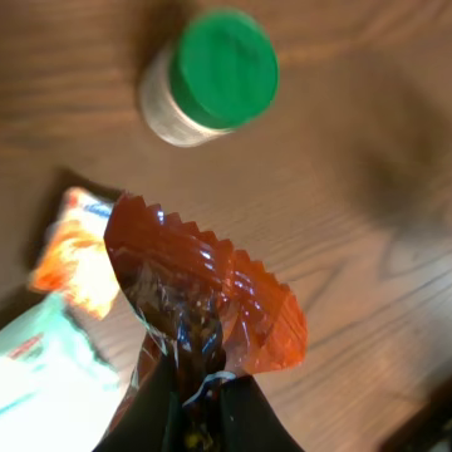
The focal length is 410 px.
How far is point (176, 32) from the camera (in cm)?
31.1
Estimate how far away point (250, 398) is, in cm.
6.9
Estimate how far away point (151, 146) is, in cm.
30.4
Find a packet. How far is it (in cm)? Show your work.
Location: (73, 271)
Opposite edges: (67, 300), (107, 204)
Span in pixels = √((107 - 67)² + (300 - 204)²) = 104 px
Physical span ≈ 6.6 cm
Depth = focal length × physical span / span in pixels = 410 × 6.6 / 104 = 26.0 cm
